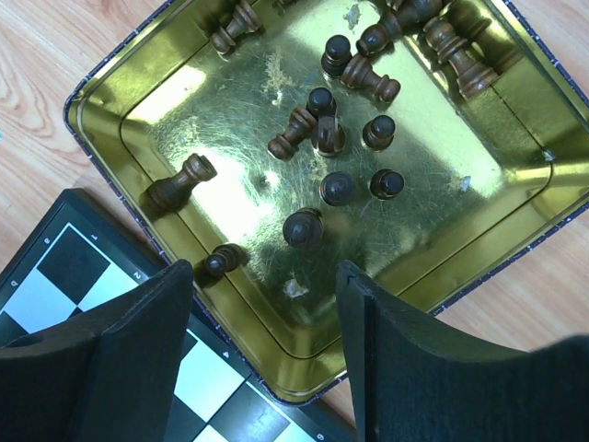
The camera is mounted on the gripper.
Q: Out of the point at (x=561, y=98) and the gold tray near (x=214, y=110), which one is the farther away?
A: The gold tray near (x=214, y=110)
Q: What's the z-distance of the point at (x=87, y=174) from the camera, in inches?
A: 8.8 inches
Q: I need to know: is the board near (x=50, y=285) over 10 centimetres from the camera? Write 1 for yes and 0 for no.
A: 1
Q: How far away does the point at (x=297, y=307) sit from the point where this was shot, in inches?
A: 8.6 inches
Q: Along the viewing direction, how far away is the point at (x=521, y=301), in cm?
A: 21.0 centimetres
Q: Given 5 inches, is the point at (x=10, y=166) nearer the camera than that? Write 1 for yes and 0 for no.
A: 0
